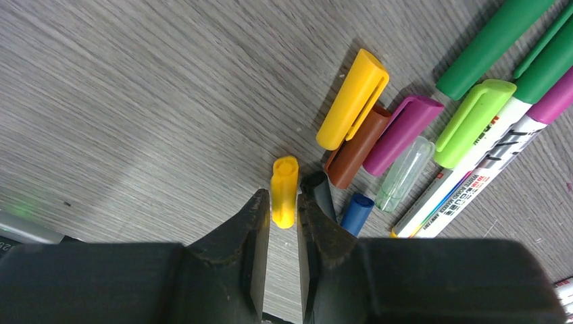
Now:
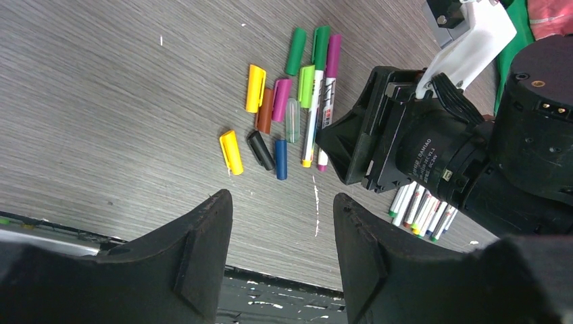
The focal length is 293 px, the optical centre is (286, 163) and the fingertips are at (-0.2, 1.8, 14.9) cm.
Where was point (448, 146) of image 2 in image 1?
out of view
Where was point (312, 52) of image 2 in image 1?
[526, 59]
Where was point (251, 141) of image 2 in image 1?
[310, 192]
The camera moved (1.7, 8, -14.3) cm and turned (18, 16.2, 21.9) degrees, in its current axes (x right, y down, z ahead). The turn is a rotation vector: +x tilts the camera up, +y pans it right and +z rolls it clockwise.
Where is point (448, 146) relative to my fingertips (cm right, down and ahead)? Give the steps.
Same point in image 1: out of view, so can't triangulate
Depth by eye: about 18.9 cm
Right of the camera: about 10.6 cm
Down from the camera: about -1.2 cm
Offset = (right, down, depth) - fingertips = (10.6, -1.2, 18.9) - (-0.2, 1.8, 14.9) = (10.8, -3.0, 4.0) cm
Is that point where the fingertips would close? no
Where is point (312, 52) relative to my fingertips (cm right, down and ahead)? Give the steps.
Same point in image 1: (526, 59)
Lens distortion: small
With the camera's turn undone = (526, 59) rotated by (-18, -16.2, -21.9) degrees = (373, 111)
Disparity in x = 373 - 312 = 61 px
Pixels from centre = 373 - 286 = 87 px
Depth = (focal length * move right - pixels from centre * move ahead) / disparity = (293 * 1.7 - 87 * (-14.3)) / 61 = (498.1 - (-1244.1)) / 61 = 1742.2 / 61 = 28.6 cm
Right of the camera = (x - centre x) * depth / focal length = (312 - 286) * 28.6 / 293 = 2.5 cm
Down from the camera = (y - centre y) * depth / focal length = (52 - 163) * 28.6 / 293 = -10.8 cm
Offset = (right, down, depth) - fingertips = (2.5, -10.8, 28.6) - (-0.2, 1.8, 14.9) = (2.7, -12.6, 13.7) cm
Is that point where the fingertips would close? no
